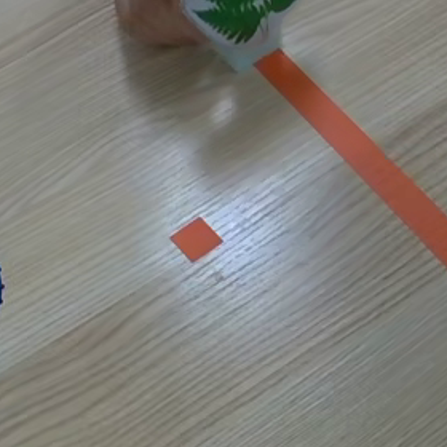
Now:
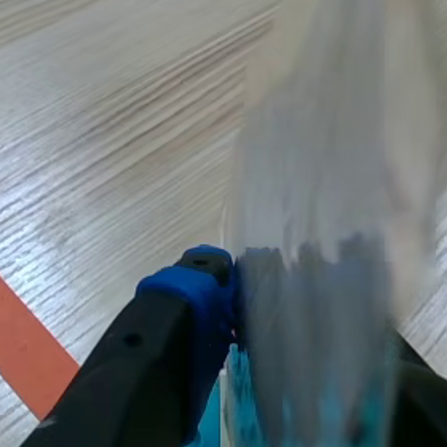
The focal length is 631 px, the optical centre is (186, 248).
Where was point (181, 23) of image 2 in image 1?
out of view
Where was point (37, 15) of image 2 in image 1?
out of view
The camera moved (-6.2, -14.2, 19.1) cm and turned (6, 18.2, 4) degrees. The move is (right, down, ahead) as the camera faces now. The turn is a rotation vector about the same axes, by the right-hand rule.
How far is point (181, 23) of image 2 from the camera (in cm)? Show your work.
In image 1: out of view, so can't triangulate
Depth ≈ 29.4 cm
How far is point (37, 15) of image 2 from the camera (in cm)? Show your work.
In image 1: out of view, so can't triangulate
Depth ≈ 28.4 cm
